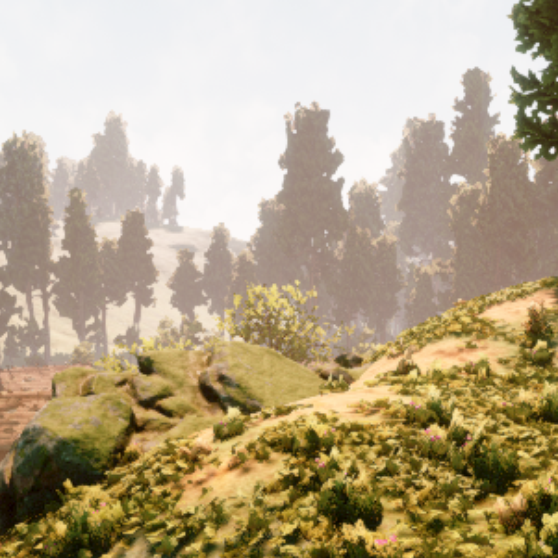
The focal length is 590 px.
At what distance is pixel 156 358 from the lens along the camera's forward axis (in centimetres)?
1265

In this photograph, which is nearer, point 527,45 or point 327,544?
point 327,544

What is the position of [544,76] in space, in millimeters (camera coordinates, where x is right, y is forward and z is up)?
(7914, 18860, 5791)

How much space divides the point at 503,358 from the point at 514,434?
6.59 metres

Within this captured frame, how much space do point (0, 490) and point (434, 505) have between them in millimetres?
6899

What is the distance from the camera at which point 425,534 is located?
16.8 ft

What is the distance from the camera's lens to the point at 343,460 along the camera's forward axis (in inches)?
253

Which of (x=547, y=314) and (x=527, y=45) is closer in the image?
(x=547, y=314)

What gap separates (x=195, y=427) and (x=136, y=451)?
55.1 inches

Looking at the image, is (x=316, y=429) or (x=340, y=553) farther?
(x=316, y=429)

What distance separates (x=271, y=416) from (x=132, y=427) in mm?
2601

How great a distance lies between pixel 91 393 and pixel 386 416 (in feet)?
18.9

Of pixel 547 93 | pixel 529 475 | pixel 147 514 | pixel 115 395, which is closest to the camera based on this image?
pixel 529 475

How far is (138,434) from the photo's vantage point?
1003cm

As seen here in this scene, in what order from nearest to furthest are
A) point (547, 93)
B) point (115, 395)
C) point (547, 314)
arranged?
point (115, 395), point (547, 314), point (547, 93)

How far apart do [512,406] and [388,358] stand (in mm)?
7889

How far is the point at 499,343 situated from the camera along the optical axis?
14161 millimetres

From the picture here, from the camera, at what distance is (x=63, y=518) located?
769 centimetres

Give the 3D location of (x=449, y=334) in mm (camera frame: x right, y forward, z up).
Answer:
(4447, 15374, -1560)

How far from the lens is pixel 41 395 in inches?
2259

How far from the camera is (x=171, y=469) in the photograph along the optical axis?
7.60 m

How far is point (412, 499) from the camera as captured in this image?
554cm

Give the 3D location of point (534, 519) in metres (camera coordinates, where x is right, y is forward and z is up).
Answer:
(2.36, 5.16, -2.24)
